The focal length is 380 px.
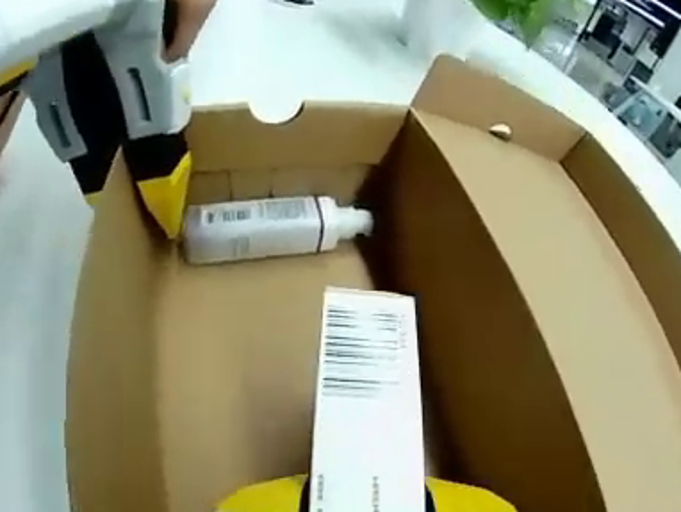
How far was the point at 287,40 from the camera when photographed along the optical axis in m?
0.507

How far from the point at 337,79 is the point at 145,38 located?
13.59 inches

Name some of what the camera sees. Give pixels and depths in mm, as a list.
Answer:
- barcode (364, 348): 98 mm
- open brown cardboard shoe box (555, 359): 114 mm
- small white plastic bottle (270, 227): 210 mm

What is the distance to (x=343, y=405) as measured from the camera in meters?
0.088

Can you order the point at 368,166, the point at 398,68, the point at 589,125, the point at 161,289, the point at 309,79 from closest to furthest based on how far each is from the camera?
the point at 161,289, the point at 368,166, the point at 309,79, the point at 398,68, the point at 589,125

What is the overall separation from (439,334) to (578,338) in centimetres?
7.4

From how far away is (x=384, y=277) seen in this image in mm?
237

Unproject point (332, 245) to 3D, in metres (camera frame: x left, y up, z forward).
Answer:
(0.005, 0.007, 0.231)

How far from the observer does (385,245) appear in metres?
0.239

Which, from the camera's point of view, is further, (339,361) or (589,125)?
(589,125)

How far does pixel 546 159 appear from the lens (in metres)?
0.251

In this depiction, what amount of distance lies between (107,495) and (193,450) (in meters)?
0.072

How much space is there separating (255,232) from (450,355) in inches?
4.87

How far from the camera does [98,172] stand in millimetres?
158

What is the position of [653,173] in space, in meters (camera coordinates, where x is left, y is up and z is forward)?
(-0.610, 0.193, 0.541)

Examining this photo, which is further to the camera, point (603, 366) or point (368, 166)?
point (368, 166)

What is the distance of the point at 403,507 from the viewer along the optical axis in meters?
0.074

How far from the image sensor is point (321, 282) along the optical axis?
22.5cm
